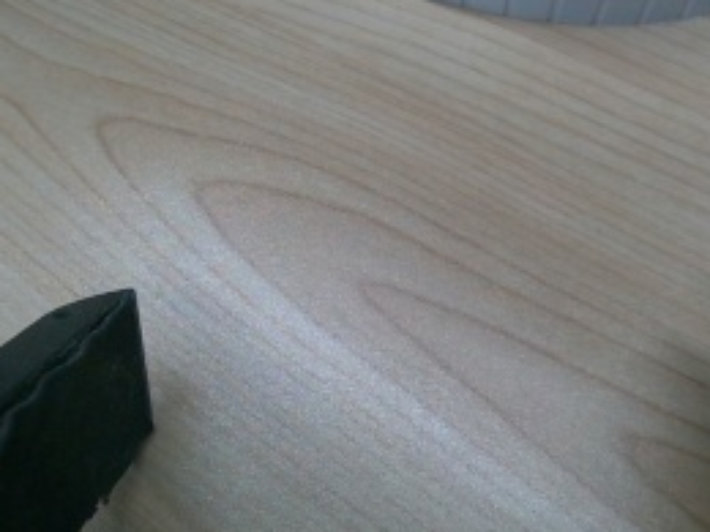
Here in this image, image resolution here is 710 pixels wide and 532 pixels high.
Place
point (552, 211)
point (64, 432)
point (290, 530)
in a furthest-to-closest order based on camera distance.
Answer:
1. point (552, 211)
2. point (290, 530)
3. point (64, 432)

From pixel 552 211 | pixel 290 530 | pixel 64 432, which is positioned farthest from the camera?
pixel 552 211

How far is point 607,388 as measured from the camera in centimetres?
9.6

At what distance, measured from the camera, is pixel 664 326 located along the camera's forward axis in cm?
10.0

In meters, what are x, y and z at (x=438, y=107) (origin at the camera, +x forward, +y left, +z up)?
(0.125, -0.018, 0.033)

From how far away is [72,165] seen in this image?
0.12 m

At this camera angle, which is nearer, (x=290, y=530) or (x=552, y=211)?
(x=290, y=530)

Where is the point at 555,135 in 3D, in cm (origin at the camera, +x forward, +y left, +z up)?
(12.1, -4.1, 2.7)

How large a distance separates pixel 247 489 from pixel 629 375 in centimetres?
6.5

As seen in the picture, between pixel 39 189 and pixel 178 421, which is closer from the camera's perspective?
pixel 178 421

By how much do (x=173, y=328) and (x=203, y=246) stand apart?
1.7 cm

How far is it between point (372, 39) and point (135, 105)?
5.4cm

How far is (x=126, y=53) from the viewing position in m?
0.14

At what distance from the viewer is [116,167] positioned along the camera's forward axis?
12.2 centimetres

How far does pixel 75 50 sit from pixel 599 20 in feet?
0.39

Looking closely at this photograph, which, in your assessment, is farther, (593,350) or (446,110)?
(446,110)

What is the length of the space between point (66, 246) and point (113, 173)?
0.02 meters

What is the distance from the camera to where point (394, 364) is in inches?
3.93

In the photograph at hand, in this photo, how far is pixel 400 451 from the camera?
9.3cm

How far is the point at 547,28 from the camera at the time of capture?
5.30 inches

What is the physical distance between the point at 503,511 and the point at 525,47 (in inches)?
3.87

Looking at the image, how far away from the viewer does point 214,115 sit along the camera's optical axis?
0.13m

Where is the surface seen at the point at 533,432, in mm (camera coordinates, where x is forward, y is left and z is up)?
(93, -29, -27)
